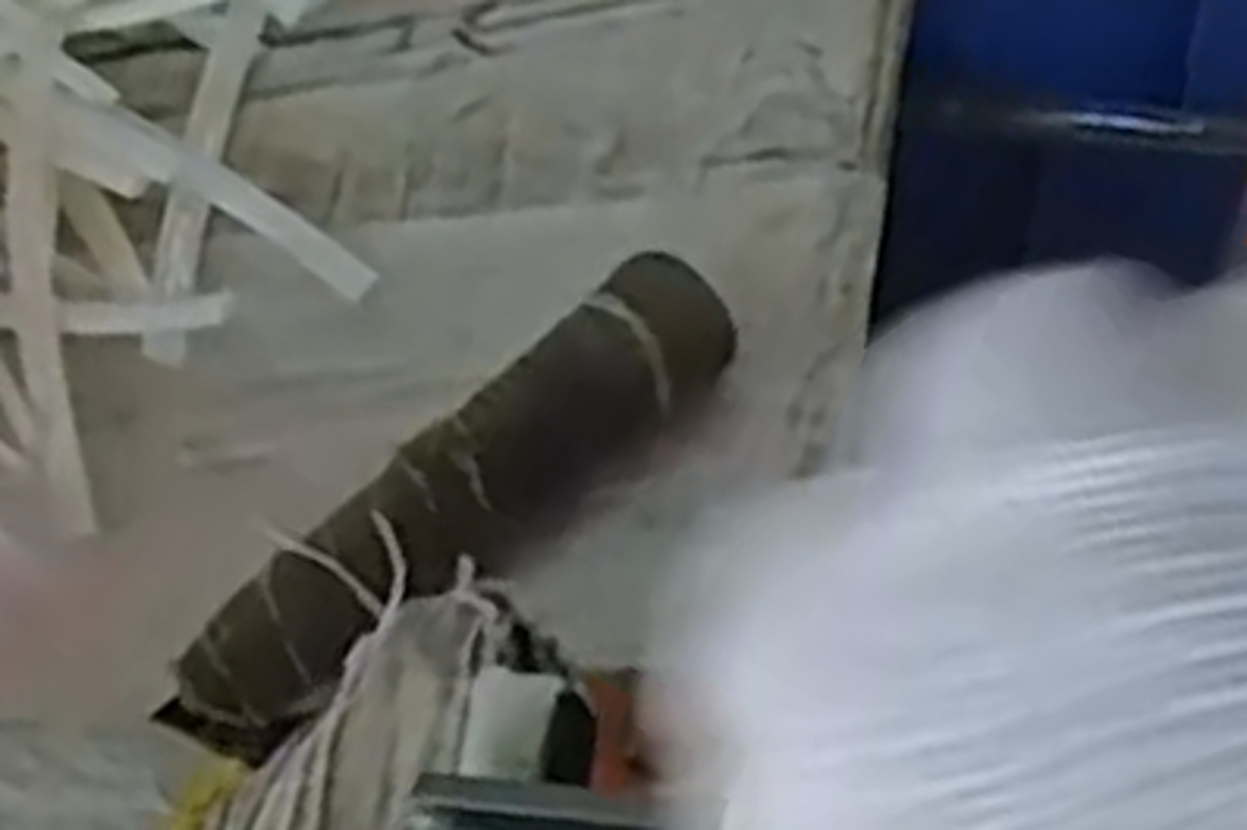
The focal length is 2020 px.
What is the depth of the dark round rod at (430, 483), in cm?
39.8
